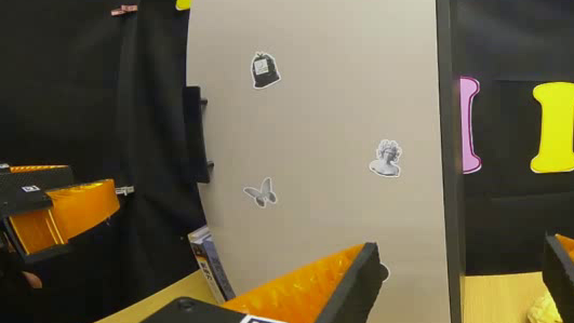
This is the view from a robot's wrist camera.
the spot at pixel 528,109 → the spot at pixel 232,172 length (millimetres) ... 859
the spot at pixel 232,172 compared to the spot at pixel 511,107, nearer ... spot at pixel 232,172
the spot at pixel 528,109 or the spot at pixel 271,200 in front ... spot at pixel 271,200
measured distance the spot at pixel 478,13 to the spot at pixel 511,107 (millimetres) ... 347
deeper object, the spot at pixel 378,160 vs the spot at pixel 478,13 ... spot at pixel 478,13
spatial distance the spot at pixel 378,160 to the spot at pixel 271,200 (millimetres) ... 167
camera-to-spot at pixel 172,101 distance (millimetres) ... 1163
